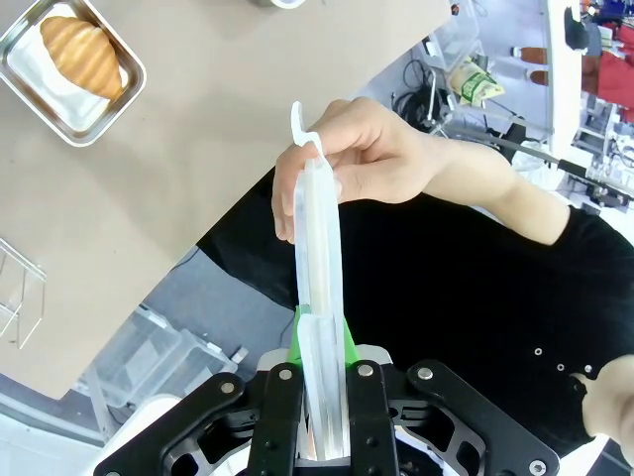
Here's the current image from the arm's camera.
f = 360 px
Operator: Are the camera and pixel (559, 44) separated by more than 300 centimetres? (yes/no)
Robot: no
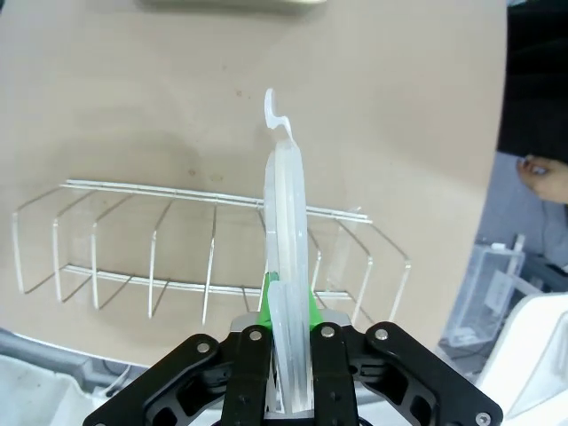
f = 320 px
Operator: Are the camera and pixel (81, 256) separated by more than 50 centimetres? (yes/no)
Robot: no
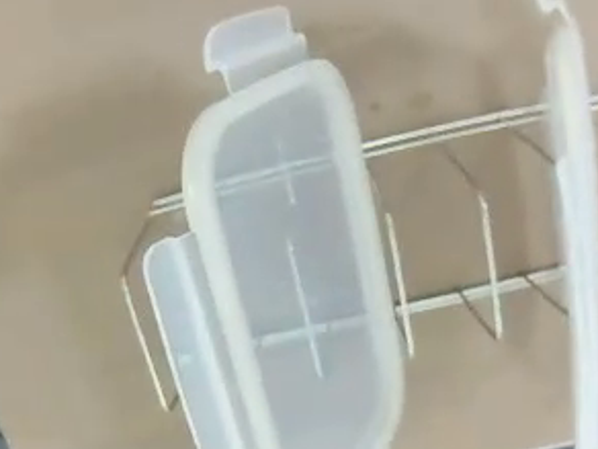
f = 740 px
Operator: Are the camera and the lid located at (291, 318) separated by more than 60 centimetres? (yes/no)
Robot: no
